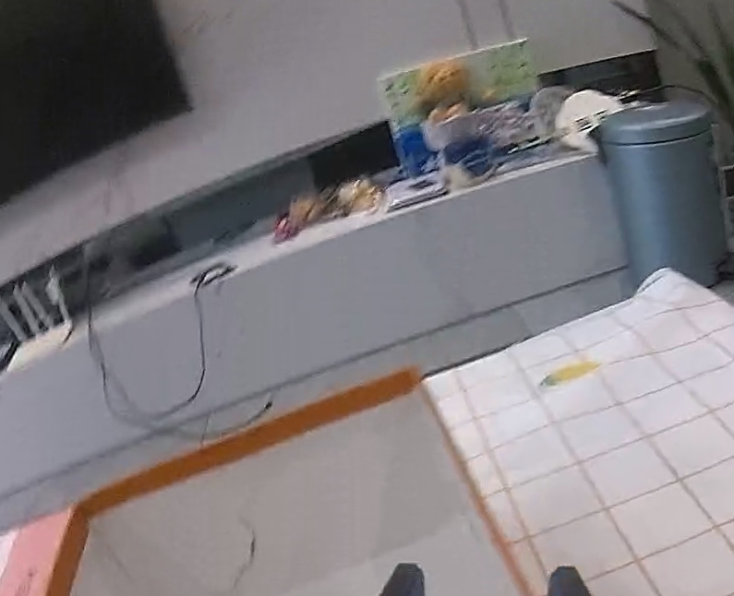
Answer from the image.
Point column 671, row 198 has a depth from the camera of 1.344 m.
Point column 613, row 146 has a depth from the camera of 1.381 m.
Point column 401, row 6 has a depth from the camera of 1.627 m.
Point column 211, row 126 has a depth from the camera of 1.695 m.
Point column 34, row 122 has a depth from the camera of 1.547 m.
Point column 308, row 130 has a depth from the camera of 1.725 m.
